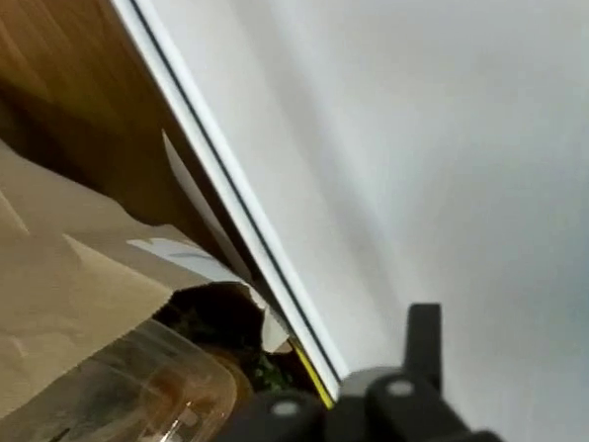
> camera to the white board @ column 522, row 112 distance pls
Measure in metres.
Close to 0.163 m.
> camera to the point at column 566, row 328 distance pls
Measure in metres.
Close to 0.183 m.
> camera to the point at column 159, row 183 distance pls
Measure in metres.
Close to 1.152 m.
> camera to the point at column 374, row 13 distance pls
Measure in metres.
Close to 0.150 m.
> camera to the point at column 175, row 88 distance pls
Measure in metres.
Close to 0.154 m.
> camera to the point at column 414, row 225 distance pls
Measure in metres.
Close to 0.166 m.
